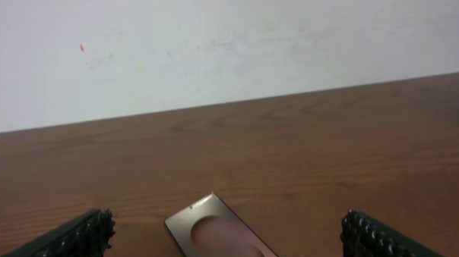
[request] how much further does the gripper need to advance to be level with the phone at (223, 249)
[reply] About 11.7 centimetres
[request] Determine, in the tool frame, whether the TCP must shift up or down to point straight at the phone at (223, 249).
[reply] Down
